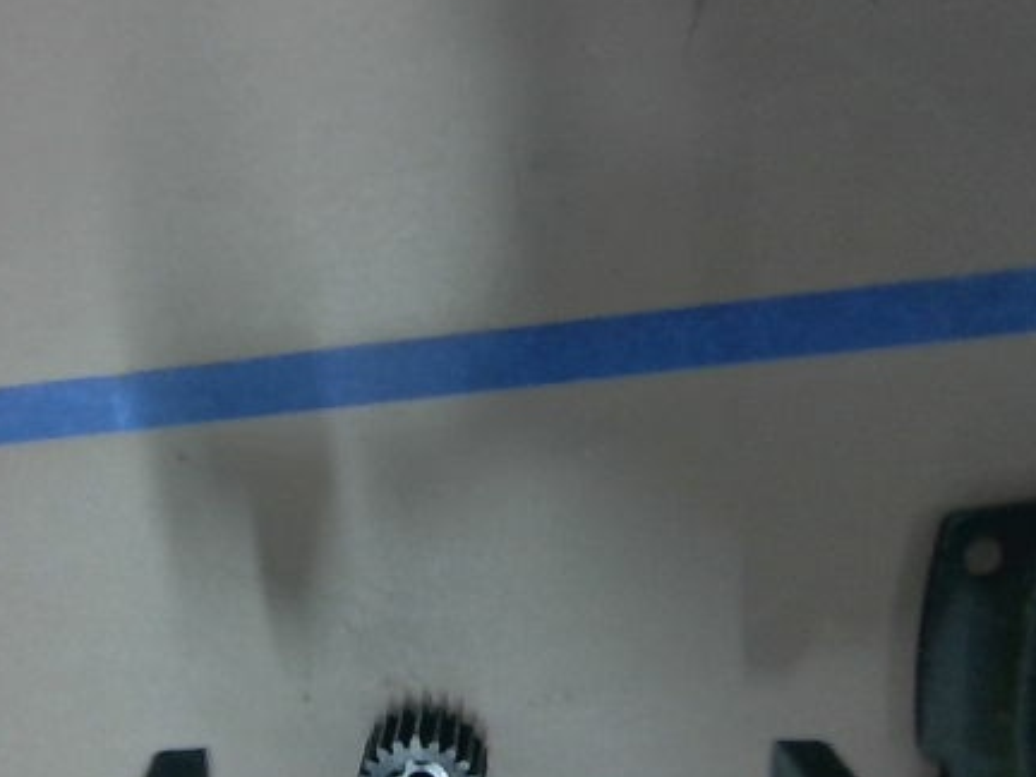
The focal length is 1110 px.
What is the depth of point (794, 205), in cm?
16.8
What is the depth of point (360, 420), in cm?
18.2
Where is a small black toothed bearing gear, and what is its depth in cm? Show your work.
Pixel: (423, 761)
Edges: (358, 775), (485, 775)
Apparent size = 485 - 358 = 127 px
Actual size ≈ 2.1 cm
Depth = focal length · actual size / apparent size = 1110 · 2.1 / 127 = 18.4 cm
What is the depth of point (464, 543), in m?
0.18
